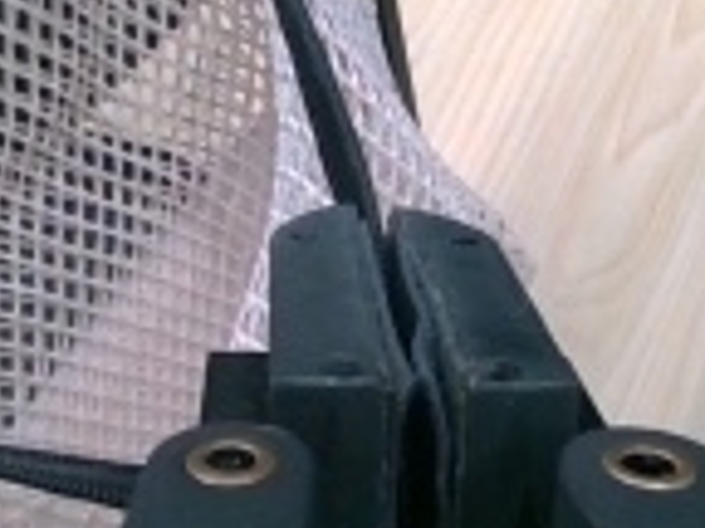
Input: Is the surface at (658, 41) nearer than 21 centimetres to the camera or not? True or false?
Output: false
Input: Ranking the surface at (472, 95) and the surface at (540, 471) by distance from the camera, which comes out farther?
Output: surface at (472, 95)
Input: what depth is the surface at (452, 114) at
(Unit: cm) Number only.
Output: 49.6
